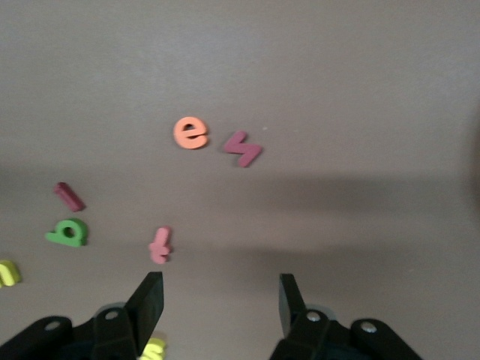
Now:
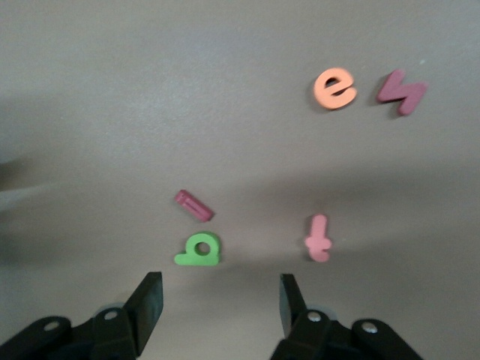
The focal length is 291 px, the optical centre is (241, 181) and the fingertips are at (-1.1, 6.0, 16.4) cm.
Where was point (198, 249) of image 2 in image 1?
[66, 232]
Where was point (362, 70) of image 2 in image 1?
[216, 123]
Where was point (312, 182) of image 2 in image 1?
[165, 200]
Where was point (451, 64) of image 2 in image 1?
[286, 136]
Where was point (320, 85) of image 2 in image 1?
[179, 127]
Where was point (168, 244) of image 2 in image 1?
[41, 223]
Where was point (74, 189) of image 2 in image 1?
out of view
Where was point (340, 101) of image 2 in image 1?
[193, 144]
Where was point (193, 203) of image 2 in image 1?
[69, 195]
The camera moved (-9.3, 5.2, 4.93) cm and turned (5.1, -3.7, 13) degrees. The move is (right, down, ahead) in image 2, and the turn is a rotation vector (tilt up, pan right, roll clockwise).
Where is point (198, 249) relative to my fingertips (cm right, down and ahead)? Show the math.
Same point in image 1: (66, 232)
Lens distortion: small
Without the rotation = (66, 232) rotated by (-5.1, 3.7, -13) degrees = (105, 293)
Parallax in x = 105 - 198 = -93 px
Pixels from centre = 105 - 241 = -136 px
Depth = (focal length · move right - pixels from centre · move ahead) / parallax = (291 · (-9.3) - (-136) · 4.93) / (-93) = (-2706.3 - (-670.48)) / (-93) = -2035.82 / (-93) = 21.9 cm
Right of the camera = (x - centre x) · depth / focal length = (198 - 241) · 21.9 / 291 = -3.2 cm
Down from the camera = (y - centre y) · depth / focal length = (249 - 181) · 21.9 / 291 = 5.1 cm
From the fingertips = (right, down, depth) - fingertips = (-3.2, 5.1, 21.9) - (-1.1, 6.0, 16.4) = (-2.1, -0.9, 5.5) cm
If I closed now, would that point be between the fingertips? no
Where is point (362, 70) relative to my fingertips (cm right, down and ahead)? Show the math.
Same point in image 1: (216, 123)
Lens distortion: small
Without the rotation = (216, 123) rotated by (-5.1, 3.7, -13) degrees = (226, 154)
Parallax in x = 226 - 362 = -136 px
Pixels from centre = 226 - 241 = -15 px
Depth = (focal length · move right - pixels from centre · move ahead) / parallax = (291 · (-9.3) - (-15) · 4.93) / (-136) = (-2706.3 - (-73.95)) / (-136) = -2632.35 / (-136) = 19.4 cm
Right of the camera = (x - centre x) · depth / focal length = (362 - 241) · 19.4 / 291 = 8.1 cm
Down from the camera = (y - centre y) · depth / focal length = (70 - 181) · 19.4 / 291 = -7.4 cm
From the fingertips = (right, down, depth) - fingertips = (8.1, -7.4, 19.4) - (-1.1, 6.0, 16.4) = (9.2, -13.4, 3.0) cm
If I closed now, would that point be between the fingertips? no
